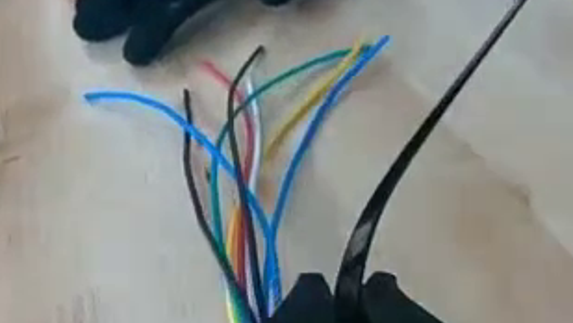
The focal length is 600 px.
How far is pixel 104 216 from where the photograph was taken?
0.23m

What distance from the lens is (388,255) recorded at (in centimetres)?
19.1

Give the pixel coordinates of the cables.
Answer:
[251,164]

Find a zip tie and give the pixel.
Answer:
(420, 134)

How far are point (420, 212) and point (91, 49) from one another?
200 millimetres

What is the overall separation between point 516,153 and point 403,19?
3.79 inches

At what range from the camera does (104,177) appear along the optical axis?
24.3 centimetres

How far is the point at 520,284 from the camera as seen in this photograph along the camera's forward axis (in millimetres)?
175

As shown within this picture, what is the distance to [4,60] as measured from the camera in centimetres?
32.5

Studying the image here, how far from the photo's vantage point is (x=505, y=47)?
0.25 meters

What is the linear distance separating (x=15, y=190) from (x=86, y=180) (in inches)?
1.25

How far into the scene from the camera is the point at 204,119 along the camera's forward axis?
25.7 cm

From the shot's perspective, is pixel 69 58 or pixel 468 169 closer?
pixel 468 169

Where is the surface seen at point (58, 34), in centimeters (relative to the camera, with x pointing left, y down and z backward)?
(12.6, -6.9, -33.3)

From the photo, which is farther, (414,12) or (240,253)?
(414,12)

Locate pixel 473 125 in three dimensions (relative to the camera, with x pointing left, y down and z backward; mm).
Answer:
(-69, -13, -224)

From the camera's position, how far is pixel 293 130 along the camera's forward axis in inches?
9.46

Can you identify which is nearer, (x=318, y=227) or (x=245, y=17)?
(x=318, y=227)

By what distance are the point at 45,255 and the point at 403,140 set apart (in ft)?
0.46
